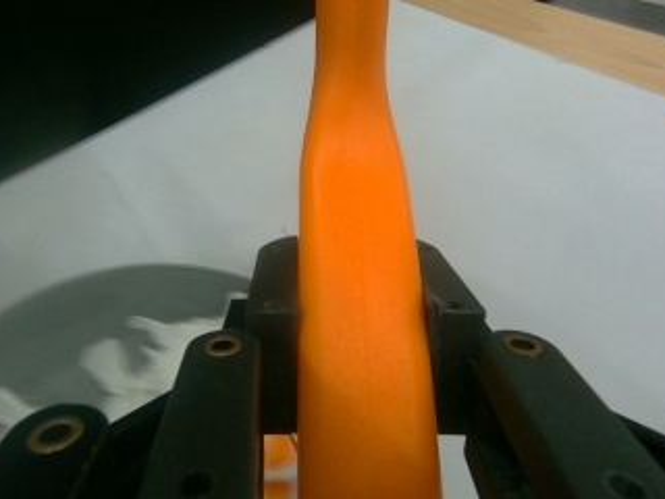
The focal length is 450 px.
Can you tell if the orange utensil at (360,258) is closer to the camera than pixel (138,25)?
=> Yes.
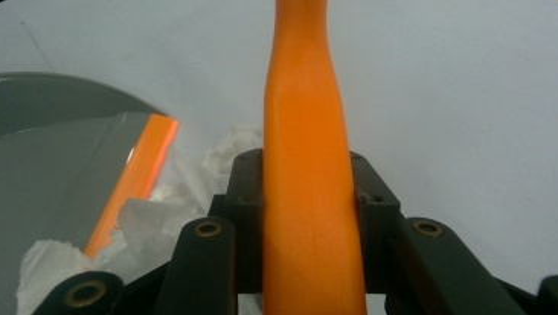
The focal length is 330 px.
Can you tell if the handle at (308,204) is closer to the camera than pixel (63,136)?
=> Yes.
